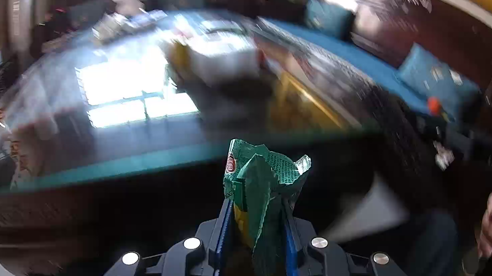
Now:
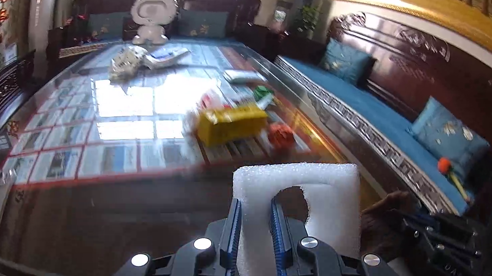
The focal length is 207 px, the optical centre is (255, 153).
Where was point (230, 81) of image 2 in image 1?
[210, 31]
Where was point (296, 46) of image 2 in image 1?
[276, 8]
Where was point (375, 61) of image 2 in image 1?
[357, 15]
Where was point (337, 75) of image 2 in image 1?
[319, 31]
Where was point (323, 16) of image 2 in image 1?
out of view
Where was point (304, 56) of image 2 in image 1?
[285, 16]
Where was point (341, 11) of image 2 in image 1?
out of view
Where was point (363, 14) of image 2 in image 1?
out of view
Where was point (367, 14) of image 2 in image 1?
out of view
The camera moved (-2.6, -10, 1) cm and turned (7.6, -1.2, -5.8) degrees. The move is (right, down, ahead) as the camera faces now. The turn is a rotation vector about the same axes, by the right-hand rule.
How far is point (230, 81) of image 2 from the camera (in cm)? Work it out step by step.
Match in image 1: (210, 31)
Lens distortion: too large to triangulate
Depth ~ 60.5 cm
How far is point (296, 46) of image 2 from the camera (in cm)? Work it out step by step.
Match in image 1: (276, 8)
Lens distortion: too large to triangulate
Depth ~ 163.8 cm
